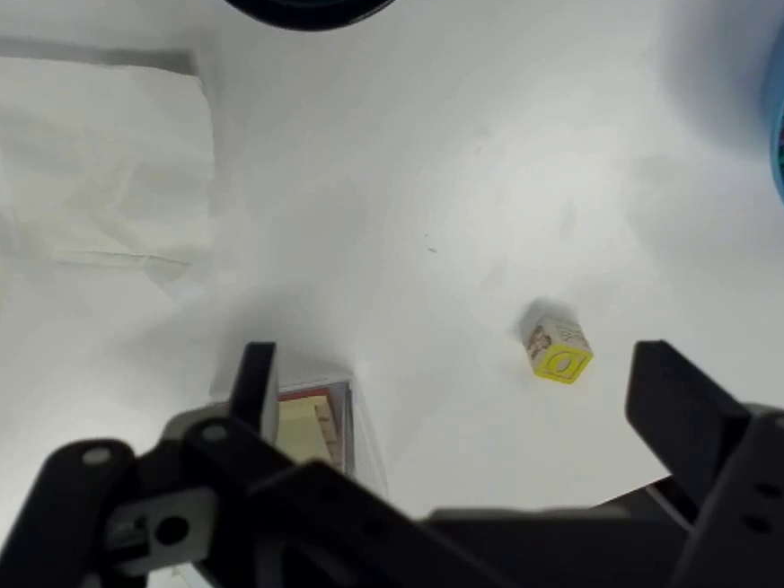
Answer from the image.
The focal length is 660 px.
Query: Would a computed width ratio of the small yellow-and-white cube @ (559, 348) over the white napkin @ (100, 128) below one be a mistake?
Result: no
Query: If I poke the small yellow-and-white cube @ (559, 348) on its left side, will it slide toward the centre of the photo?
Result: no
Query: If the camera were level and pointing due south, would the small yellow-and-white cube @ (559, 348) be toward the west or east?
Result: west
